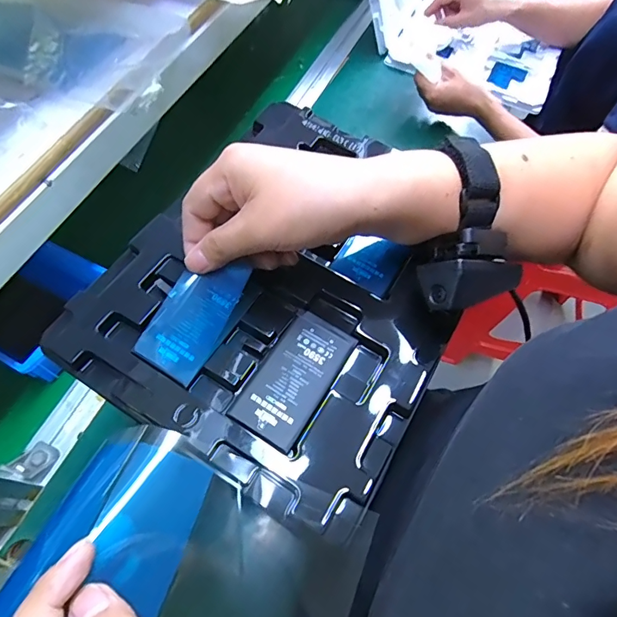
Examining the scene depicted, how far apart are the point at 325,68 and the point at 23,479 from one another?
76.1cm

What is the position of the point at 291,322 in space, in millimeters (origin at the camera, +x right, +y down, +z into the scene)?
(-11, 9, 293)

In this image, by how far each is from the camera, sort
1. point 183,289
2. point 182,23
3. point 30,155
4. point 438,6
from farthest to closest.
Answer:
point 438,6, point 182,23, point 30,155, point 183,289

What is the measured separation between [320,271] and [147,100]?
22.3cm

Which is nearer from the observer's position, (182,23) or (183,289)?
(183,289)

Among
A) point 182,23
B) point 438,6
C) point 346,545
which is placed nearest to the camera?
point 346,545

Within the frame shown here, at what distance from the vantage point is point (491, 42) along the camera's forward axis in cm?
84.0

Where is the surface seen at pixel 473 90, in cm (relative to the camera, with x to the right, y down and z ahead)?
(24.2, -32.2, 63.6)

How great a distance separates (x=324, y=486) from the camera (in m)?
0.23

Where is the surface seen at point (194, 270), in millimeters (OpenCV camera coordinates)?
(-72, -24, 271)

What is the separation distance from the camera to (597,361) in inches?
7.03

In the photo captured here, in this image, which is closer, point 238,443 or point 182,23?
point 238,443

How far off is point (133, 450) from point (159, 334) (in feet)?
0.26

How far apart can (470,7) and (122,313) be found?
83.3 centimetres

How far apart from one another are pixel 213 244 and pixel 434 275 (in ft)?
0.44

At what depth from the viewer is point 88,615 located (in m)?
0.17

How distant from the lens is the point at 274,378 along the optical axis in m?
0.27

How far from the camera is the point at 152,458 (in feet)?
0.71

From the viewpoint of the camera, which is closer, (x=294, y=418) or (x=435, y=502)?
(x=435, y=502)

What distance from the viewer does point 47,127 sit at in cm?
34.4

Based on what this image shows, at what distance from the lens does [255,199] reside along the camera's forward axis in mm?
238

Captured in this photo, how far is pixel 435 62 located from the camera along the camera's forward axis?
0.66m

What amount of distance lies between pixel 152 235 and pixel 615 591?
0.30 m
